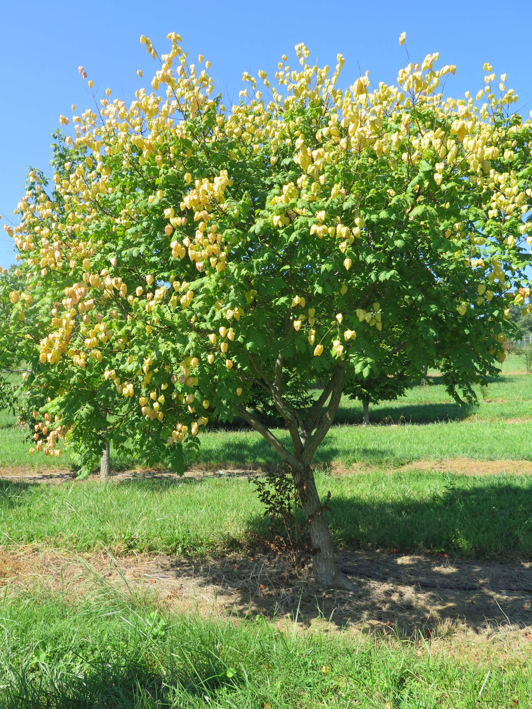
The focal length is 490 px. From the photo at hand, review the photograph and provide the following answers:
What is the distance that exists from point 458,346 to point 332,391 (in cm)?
186

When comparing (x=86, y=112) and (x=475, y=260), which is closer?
(x=475, y=260)

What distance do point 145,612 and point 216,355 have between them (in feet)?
8.67

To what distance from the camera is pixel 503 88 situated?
6.29 metres

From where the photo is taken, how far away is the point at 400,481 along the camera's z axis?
1020 centimetres

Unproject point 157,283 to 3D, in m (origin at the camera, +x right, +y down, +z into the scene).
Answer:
(-1.17, -0.77, 5.24)

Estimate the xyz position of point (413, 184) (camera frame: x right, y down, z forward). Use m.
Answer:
(1.12, -1.30, 3.70)

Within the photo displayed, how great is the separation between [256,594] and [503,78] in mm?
7147

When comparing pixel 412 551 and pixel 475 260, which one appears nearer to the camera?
pixel 475 260

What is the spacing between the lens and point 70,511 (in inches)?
314

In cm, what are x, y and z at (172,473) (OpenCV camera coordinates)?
(-252, 321, 1311)

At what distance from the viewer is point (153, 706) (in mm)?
3119

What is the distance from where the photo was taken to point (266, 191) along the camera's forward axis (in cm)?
469

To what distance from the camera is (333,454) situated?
1371 centimetres

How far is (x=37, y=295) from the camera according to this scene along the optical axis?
5.00 meters

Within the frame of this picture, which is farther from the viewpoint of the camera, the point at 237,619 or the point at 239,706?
the point at 237,619

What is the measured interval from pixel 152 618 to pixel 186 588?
161 cm

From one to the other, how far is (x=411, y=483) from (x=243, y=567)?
4.72 metres

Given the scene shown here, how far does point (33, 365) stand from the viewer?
4816 mm

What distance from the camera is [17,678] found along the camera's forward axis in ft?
10.7

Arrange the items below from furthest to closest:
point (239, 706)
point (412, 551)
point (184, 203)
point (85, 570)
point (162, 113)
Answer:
point (412, 551) → point (85, 570) → point (162, 113) → point (184, 203) → point (239, 706)

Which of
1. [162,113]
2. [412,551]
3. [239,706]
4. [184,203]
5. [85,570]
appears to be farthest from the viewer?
[412,551]

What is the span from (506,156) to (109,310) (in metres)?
4.27
